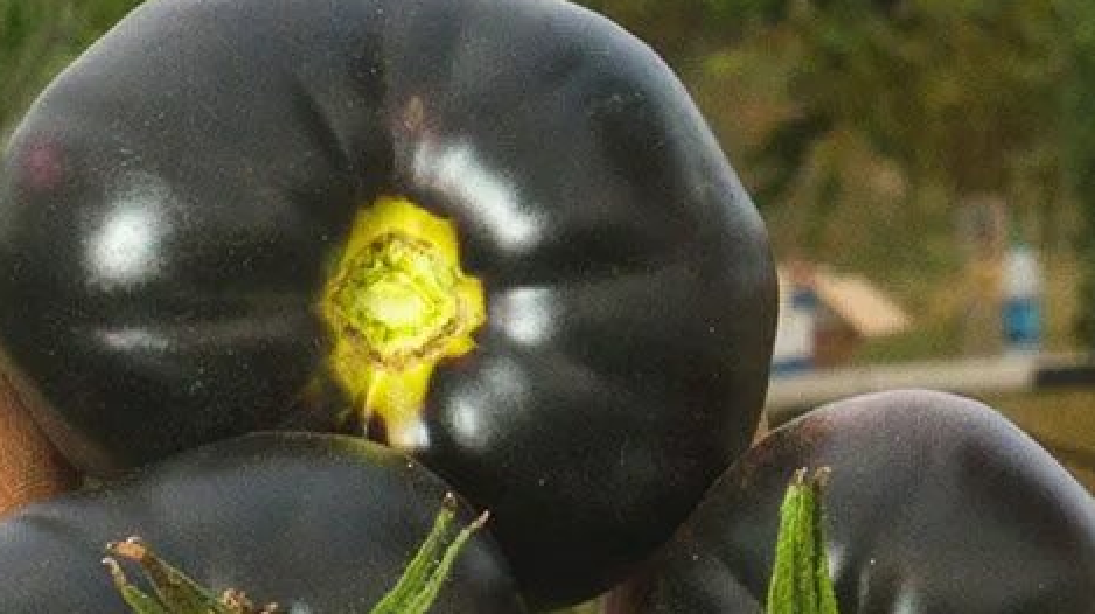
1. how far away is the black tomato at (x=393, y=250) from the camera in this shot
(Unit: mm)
502mm
